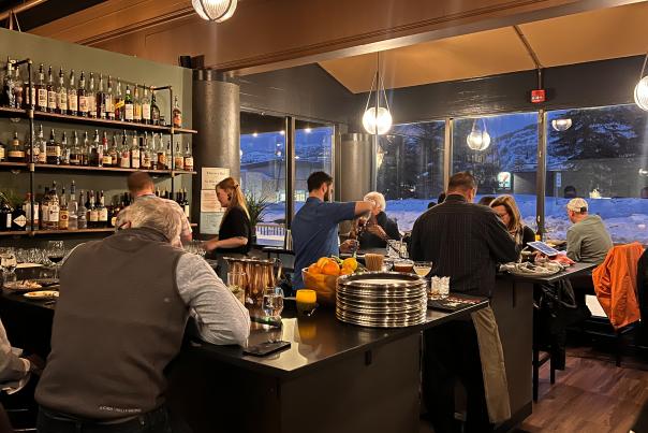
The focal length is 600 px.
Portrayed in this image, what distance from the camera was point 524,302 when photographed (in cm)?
382

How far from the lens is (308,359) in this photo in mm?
1773

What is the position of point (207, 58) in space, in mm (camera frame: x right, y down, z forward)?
(-1216, -1648, 6219)

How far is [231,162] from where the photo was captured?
6.07 m

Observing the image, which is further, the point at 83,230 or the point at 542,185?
the point at 542,185

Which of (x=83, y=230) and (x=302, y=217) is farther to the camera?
(x=83, y=230)

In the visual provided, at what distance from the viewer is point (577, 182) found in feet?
23.5

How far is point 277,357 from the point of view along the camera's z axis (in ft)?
5.92

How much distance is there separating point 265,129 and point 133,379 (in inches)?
254

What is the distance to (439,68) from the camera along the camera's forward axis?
7.70 meters

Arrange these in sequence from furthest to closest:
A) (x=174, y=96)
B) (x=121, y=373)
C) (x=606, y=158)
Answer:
(x=606, y=158)
(x=174, y=96)
(x=121, y=373)

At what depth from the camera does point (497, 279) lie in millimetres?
3525

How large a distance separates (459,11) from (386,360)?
10.2ft

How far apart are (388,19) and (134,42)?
338cm

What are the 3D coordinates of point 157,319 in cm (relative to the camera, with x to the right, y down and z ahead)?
(-51, 31, 180)

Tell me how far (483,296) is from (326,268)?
1.18m

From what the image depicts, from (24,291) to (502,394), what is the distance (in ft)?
8.40

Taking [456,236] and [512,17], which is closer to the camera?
[456,236]

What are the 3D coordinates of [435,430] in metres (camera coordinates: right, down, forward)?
(0.62, 1.20, 3.34)

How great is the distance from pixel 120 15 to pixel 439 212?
509 centimetres

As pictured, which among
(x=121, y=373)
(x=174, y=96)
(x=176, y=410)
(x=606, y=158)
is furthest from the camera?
(x=606, y=158)

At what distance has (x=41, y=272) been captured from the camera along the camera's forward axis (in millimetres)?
3611

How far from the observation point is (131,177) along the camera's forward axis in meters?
4.49
